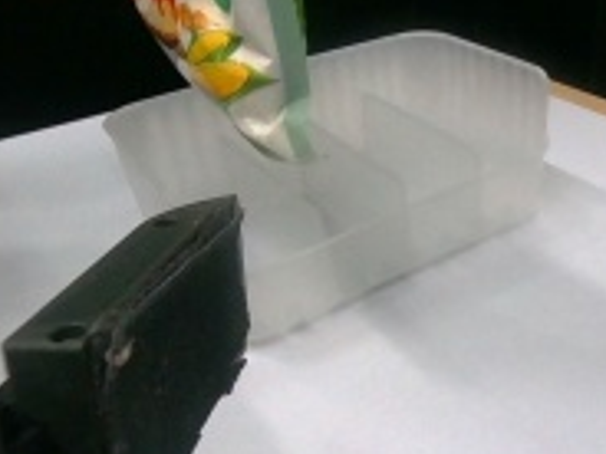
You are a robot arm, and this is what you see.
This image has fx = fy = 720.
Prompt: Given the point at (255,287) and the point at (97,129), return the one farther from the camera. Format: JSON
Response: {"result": "point at (97,129)"}

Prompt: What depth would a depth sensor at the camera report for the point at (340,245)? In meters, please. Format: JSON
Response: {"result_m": 0.37}

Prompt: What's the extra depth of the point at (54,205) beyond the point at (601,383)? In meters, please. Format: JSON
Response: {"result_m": 0.22}

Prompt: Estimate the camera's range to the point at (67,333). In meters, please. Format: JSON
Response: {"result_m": 0.07}

